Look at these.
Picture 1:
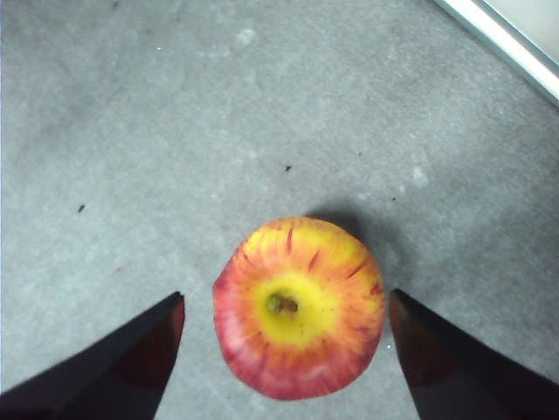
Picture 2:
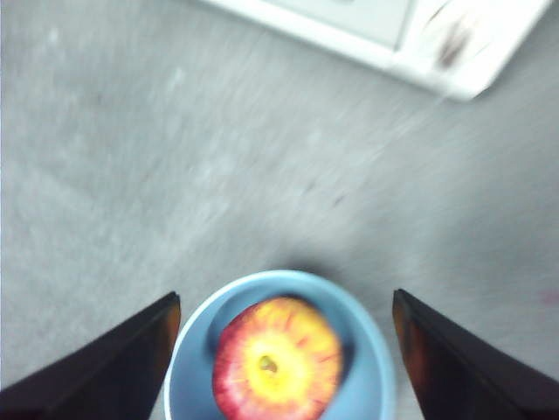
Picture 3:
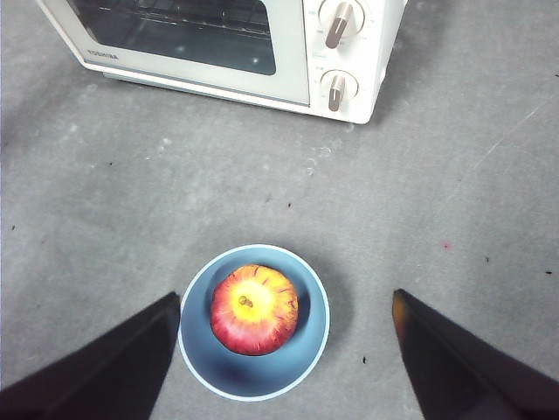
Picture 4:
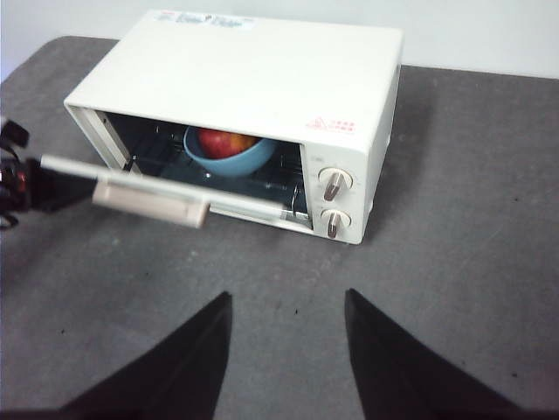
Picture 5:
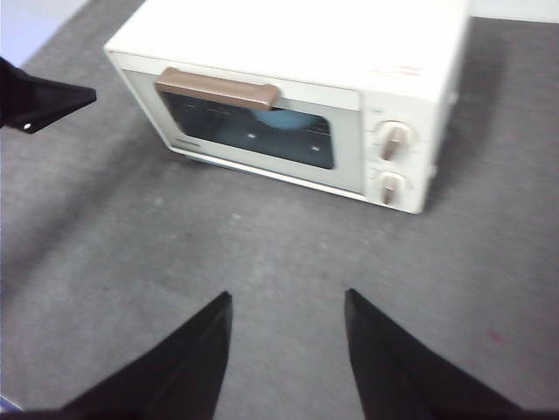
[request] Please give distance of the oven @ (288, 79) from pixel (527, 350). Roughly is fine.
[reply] ~14 in
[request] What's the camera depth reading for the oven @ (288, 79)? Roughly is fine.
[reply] ~14 in
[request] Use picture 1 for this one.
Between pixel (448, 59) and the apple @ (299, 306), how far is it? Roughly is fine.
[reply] ~6 in
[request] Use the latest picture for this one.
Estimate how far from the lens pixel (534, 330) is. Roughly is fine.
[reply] ~16 in
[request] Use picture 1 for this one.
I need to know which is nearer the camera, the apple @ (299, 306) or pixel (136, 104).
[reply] the apple @ (299, 306)
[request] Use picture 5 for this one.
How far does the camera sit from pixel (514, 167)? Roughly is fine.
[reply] ~20 in
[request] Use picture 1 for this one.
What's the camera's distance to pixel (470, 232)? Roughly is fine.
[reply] ~8 in
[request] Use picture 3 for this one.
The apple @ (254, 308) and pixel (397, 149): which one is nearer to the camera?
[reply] the apple @ (254, 308)
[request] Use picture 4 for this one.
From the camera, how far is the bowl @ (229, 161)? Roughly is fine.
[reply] ~18 in
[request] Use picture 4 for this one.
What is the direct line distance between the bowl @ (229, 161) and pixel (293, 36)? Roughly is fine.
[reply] ~7 in
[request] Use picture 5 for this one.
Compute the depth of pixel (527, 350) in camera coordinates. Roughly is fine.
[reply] ~15 in
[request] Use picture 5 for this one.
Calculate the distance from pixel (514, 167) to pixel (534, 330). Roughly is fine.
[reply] ~8 in
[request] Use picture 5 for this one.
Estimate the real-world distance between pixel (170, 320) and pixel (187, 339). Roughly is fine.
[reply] ~16 in
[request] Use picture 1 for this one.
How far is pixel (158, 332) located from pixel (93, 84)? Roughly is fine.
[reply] ~7 in
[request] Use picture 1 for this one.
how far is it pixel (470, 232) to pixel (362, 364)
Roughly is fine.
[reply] ~4 in
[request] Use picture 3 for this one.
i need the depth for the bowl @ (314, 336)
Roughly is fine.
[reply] ~13 in
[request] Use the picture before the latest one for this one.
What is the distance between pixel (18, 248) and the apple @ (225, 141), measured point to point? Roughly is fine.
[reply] ~15 in
